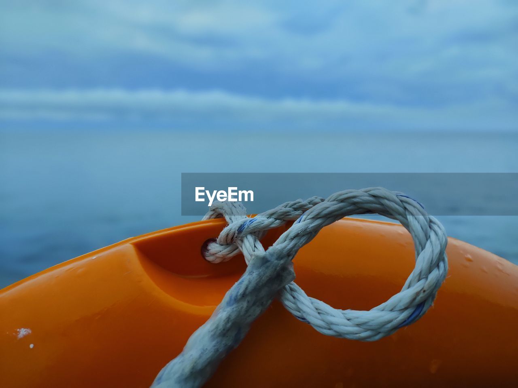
Query: The rope loop located at (310, 228) width?
(A) 0.054 meters
(B) 0.029 meters
Result: A
Query: Tell me how long the rope loop located at (310, 228) is, end to end.
(A) 0.090 meters
(B) 0.026 meters
(C) 0.060 meters
(D) 0.040 meters
Result: A
Query: Say the depth of the rope loop located at (310, 228).
(A) 0.199 meters
(B) 0.105 meters
Result: A
